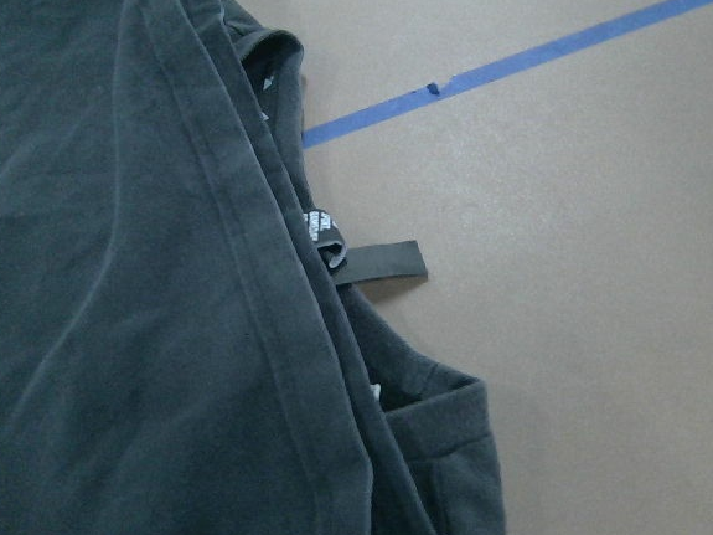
Estimate the camera's range to point (144, 210). Report lengths in centimetres. Round it. Just the number.
=> 22
Please tell me the depth of point (371, 138) as seen from the camera. Report lengths in centimetres. Round it. Just the number.
=> 24
Which is further into the scene, point (450, 212) or point (521, 525)?
=> point (450, 212)
Quick sanity check: point (518, 216) more than 10 cm out from the camera? Return a boolean.
=> true
